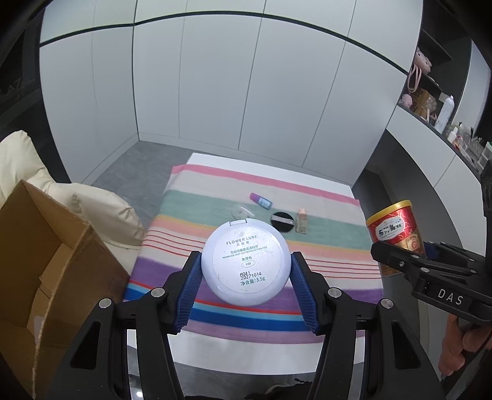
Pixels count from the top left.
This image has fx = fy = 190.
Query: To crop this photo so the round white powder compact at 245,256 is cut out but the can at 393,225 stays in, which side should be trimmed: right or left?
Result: left
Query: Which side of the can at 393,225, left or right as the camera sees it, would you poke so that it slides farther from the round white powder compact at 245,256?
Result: left
